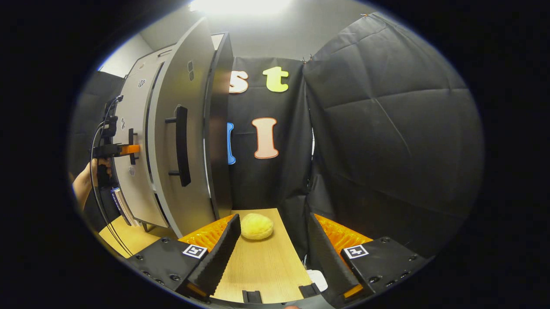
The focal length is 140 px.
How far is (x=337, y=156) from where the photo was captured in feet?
1.103

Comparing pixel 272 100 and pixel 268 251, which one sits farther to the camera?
pixel 272 100

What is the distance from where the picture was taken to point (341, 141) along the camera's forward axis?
315mm

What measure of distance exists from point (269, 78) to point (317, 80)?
18.3cm

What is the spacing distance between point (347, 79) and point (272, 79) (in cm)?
29.2

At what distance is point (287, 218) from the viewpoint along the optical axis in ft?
1.643

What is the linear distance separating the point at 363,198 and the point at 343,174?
90mm

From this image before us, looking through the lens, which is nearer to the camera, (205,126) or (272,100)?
(205,126)

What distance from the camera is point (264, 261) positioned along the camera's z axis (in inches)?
7.89

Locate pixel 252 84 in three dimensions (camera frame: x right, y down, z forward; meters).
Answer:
(-0.080, -0.286, 0.440)

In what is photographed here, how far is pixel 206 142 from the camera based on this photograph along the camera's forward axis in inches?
7.22

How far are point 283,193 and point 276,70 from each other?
52.8 cm

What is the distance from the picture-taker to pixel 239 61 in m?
0.422

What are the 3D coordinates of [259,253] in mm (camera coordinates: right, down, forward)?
(-35, 239, 227)

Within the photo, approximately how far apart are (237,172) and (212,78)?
35.1cm

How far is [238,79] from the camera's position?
425 millimetres

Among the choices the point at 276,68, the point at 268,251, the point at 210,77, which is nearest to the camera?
the point at 210,77

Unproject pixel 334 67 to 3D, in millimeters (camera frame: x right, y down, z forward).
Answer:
(152, -258, 274)

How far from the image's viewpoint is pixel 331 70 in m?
0.285

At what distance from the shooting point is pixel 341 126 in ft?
0.999

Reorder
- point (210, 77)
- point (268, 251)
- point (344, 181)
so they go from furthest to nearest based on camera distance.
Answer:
point (344, 181) → point (268, 251) → point (210, 77)

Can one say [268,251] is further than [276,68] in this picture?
No

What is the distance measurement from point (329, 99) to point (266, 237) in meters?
0.431
